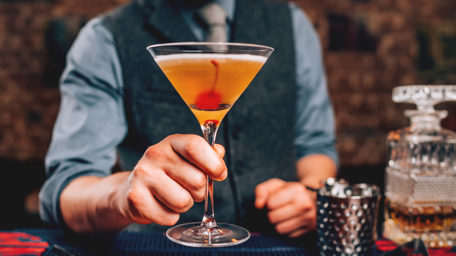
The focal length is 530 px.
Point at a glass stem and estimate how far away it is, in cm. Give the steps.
Position in the image: (209, 183)
Endpoints: (209, 120), (209, 228)
Size in the image = 228 - 120 = 108 px
Actual size ≈ 10.3 cm
Depth = focal length × actual size / size in the image = 530 × 10.3 / 108 = 50.5 cm
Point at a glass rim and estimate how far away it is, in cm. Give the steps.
Position in the image: (209, 44)
Endpoints: (145, 47), (273, 48)
Size in the image = √((273 - 145)² + (48 - 47)²) = 128 px
Actual size ≈ 11.4 cm
Depth = focal length × actual size / size in the image = 530 × 11.4 / 128 = 47.2 cm
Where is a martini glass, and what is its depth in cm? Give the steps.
Position in the image: (210, 107)
Endpoints: (208, 245), (210, 44)
Size in the image = √((210 - 208)² + (245 - 44)²) = 201 px
Actual size ≈ 19.0 cm
Depth = focal length × actual size / size in the image = 530 × 19.0 / 201 = 50.1 cm
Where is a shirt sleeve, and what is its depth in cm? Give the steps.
Position in the image: (85, 116)
Endpoints: (60, 225), (100, 20)
Size in the image = √((100 - 60)² + (225 - 20)²) = 209 px
Actual size ≈ 28.5 cm
Depth = focal length × actual size / size in the image = 530 × 28.5 / 209 = 72.3 cm
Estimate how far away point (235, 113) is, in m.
0.780
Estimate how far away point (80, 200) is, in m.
0.608
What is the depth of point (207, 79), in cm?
49.4
